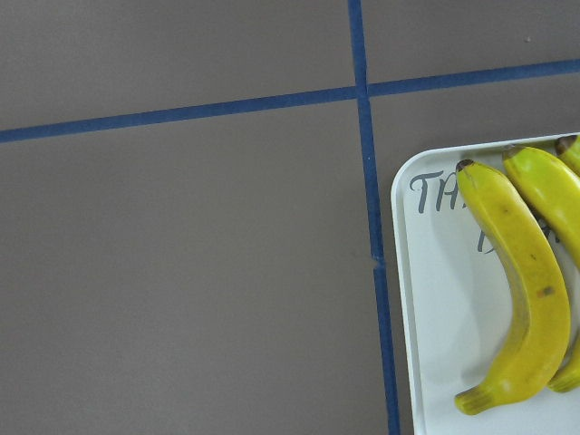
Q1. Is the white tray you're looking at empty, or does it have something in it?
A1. It has something in it

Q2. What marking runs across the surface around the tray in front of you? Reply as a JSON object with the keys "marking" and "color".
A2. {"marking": "crossing straight lines", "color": "blue"}

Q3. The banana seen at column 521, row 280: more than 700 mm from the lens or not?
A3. No

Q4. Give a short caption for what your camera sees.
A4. Yellow bananas on a white tray

